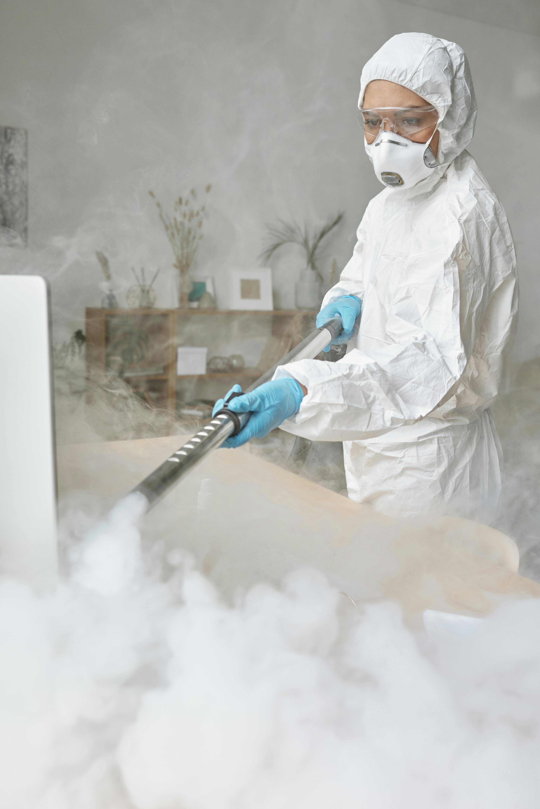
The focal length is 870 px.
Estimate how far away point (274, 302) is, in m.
3.775
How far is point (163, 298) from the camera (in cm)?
347.5
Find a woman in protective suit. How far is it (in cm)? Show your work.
Pixel: (412, 302)
Endpoints: (392, 512), (435, 40)
Span in pixels = sqrt((435 - 392)^2 + (512 - 40)^2) = 474 px
Real span: about 87.0 cm
Distance from the camera = focal length * real span / span in pixels = 870 * 87.0 / 474 = 159.7 cm
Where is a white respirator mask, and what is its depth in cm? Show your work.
Pixel: (400, 159)
Endpoints: (365, 149), (435, 167)
Span in pixels = sqrt((435 - 365)^2 + (167 - 149)^2) = 72 px
Real span: about 13.3 cm
Distance from the camera = focal length * real span / span in pixels = 870 * 13.3 / 72 = 160.7 cm
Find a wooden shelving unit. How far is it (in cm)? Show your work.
Pixel: (167, 338)
Endpoints: (86, 353), (314, 327)
Span in pixels = sqrt((314 - 86)^2 + (353 - 327)^2) = 229 px
Real span: about 91.3 cm
Distance from the camera = focal length * real span / span in pixels = 870 * 91.3 / 229 = 346.9 cm
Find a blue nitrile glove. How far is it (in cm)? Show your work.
Pixel: (263, 408)
Endpoints: (221, 445), (299, 386)
Span in pixels = sqrt((299 - 221)^2 + (445 - 386)^2) = 98 px
Real span: about 15.7 cm
Distance from the camera = focal length * real span / span in pixels = 870 * 15.7 / 98 = 139.4 cm
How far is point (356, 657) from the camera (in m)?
1.152
